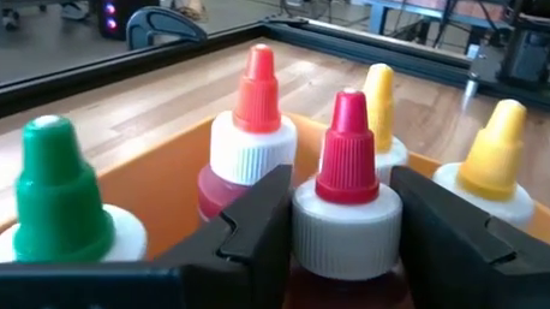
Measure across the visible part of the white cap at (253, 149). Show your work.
Actual span ≈ 2.6 cm
Edge pixels: (211, 145), (294, 154)
Span in the image = √((294 − 211)² + (154 − 145)²) = 83 px
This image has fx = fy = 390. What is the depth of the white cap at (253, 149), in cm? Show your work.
Distance from the camera = focal length × actual span ÷ span in the image = 390 × 2.6 ÷ 83 = 12.2 cm
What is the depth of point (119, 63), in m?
0.392
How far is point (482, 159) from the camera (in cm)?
10.4
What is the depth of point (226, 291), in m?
0.045
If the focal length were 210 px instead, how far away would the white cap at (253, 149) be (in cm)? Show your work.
Distance from the camera = focal length × actual span ÷ span in the image = 210 × 2.6 ÷ 83 = 6.6 cm
